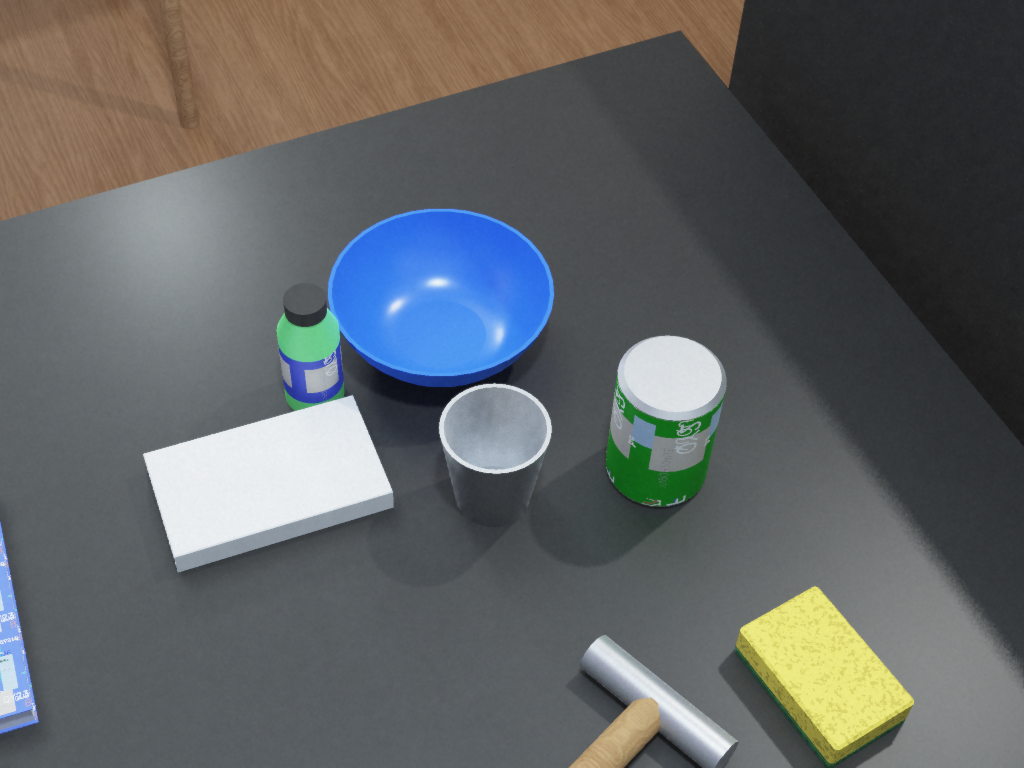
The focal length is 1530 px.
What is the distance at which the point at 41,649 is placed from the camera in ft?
3.316

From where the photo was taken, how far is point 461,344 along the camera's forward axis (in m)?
1.182

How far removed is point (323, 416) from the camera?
111.3 cm

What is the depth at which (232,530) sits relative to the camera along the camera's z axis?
104.9 cm

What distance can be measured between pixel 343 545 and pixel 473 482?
0.362 ft

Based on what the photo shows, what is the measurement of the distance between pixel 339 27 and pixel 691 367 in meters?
1.485

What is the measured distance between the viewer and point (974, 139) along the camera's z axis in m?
1.205

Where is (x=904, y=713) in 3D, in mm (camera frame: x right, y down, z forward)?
(251, 211, 979)

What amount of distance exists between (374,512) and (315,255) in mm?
258

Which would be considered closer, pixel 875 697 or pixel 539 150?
pixel 875 697

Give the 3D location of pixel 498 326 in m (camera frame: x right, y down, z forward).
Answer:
(-0.011, -0.045, 1.192)

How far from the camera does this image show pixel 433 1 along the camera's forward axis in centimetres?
241.3

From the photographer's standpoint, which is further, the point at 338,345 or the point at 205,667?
the point at 338,345

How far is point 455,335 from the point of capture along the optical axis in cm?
118.7

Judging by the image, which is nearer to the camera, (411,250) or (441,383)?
(441,383)

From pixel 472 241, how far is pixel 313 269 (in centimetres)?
13.3

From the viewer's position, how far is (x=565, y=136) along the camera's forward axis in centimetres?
134.0
